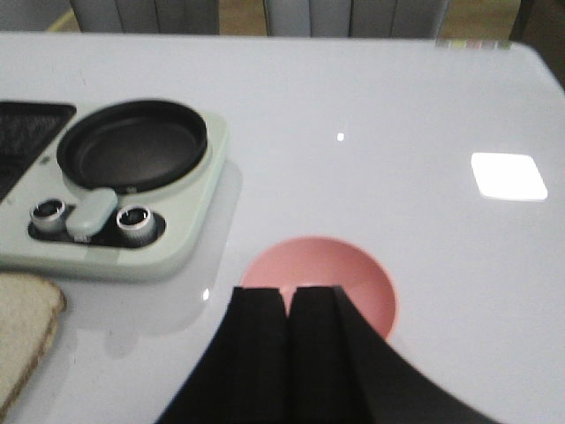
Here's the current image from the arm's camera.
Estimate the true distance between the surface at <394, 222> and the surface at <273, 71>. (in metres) 0.38 meters
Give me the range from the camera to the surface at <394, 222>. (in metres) 0.50 meters
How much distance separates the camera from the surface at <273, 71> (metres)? 0.76 meters
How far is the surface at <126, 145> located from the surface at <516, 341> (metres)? 0.46 meters
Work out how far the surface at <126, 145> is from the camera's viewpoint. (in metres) 0.52 meters
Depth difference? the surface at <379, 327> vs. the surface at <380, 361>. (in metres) 0.29 meters
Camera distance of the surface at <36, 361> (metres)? 0.37 meters
